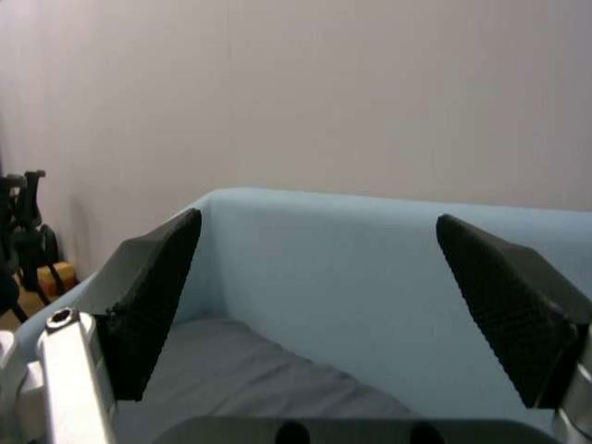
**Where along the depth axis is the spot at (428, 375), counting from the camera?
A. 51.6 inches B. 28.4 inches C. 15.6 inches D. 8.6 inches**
B.

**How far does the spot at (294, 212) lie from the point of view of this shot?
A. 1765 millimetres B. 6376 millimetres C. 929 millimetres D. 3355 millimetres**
C.

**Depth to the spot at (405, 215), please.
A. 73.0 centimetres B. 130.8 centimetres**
A.

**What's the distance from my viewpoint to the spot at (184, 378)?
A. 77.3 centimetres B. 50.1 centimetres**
A.

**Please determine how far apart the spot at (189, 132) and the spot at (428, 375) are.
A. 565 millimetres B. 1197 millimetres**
B.

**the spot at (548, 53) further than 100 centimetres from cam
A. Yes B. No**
B.

